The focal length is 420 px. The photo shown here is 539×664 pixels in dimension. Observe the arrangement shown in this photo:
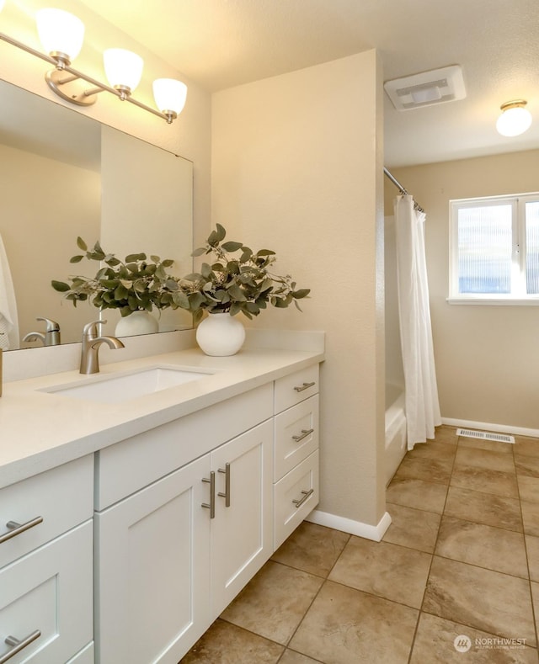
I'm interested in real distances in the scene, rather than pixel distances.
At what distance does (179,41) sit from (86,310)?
1192mm

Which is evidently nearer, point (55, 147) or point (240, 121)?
point (55, 147)

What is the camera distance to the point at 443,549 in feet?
5.94

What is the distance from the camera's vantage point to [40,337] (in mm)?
1377

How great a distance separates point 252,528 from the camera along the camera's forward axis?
1406 millimetres

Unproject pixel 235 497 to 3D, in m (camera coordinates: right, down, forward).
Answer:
(-0.11, 0.52, 1.30)

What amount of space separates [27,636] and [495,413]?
3.47 m

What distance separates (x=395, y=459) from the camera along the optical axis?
256 cm

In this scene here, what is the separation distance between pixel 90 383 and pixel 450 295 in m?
3.01

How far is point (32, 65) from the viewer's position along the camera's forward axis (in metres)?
1.34

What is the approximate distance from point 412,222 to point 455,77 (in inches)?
37.5

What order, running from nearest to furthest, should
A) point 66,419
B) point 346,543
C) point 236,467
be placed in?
point 66,419, point 236,467, point 346,543

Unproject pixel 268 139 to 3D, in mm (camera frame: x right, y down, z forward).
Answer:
(-6, -956, 2066)

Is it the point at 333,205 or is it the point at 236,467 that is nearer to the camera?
the point at 236,467

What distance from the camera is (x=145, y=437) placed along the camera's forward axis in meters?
0.96

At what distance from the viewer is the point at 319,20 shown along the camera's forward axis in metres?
1.62

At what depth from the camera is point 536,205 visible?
125 inches

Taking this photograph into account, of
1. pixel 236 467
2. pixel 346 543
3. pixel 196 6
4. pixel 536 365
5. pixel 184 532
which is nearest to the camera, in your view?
pixel 184 532

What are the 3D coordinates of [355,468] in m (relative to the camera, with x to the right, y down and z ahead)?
(0.40, 0.63, 1.93)

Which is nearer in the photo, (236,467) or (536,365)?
(236,467)

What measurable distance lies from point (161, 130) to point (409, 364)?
6.76 feet

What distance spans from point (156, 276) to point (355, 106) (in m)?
1.16

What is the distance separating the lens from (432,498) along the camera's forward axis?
227cm
